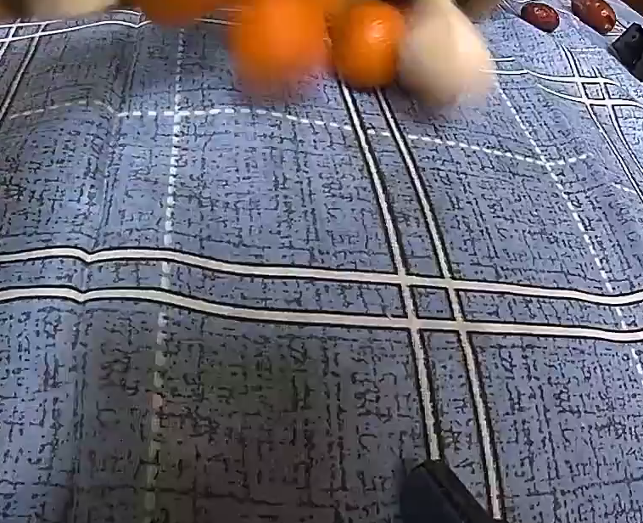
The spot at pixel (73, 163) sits 0.153 m from the camera.
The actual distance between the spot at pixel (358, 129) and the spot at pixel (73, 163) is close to 0.105 m.
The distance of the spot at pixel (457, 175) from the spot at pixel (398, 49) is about 0.058 m.
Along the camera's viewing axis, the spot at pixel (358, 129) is 0.196 m out.
